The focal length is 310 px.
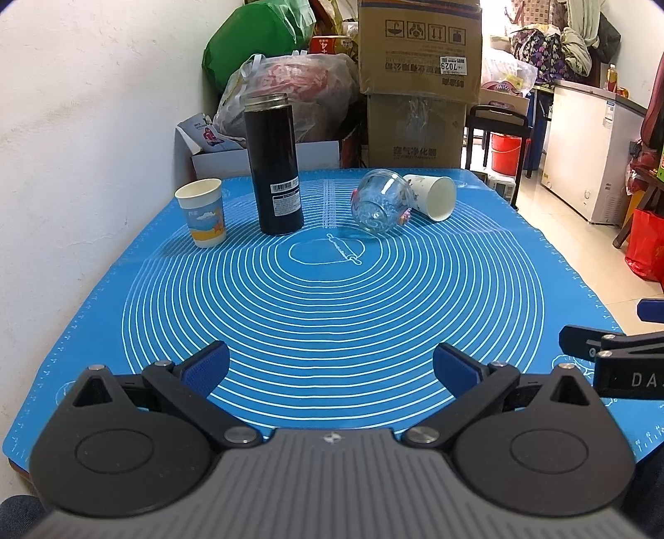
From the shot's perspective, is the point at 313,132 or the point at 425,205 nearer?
the point at 425,205

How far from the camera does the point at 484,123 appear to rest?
69.3cm

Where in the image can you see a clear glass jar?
(380, 204)

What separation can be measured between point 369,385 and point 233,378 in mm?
116

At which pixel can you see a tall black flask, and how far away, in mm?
(274, 164), 390 mm

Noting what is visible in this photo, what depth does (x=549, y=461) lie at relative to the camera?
41 millimetres

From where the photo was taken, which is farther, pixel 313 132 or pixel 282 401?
pixel 313 132

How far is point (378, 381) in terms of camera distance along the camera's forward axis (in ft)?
0.794

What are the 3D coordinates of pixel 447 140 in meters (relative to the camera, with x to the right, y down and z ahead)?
(0.285, -0.328, 0.692)

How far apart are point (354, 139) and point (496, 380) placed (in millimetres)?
757

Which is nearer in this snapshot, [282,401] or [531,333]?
[282,401]

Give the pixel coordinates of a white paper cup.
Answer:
(432, 196)

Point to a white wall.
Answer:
(83,125)

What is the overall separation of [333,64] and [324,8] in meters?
0.625

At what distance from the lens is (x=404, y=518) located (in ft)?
0.122

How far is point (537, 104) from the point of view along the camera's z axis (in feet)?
5.746

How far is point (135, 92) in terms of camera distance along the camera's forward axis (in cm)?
44.5

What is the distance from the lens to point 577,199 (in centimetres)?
153.7

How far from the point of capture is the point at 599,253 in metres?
1.194

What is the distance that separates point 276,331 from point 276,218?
19.3 centimetres

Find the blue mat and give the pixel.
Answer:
(332, 290)

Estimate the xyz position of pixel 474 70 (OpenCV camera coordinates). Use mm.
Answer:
(301, -429, 509)
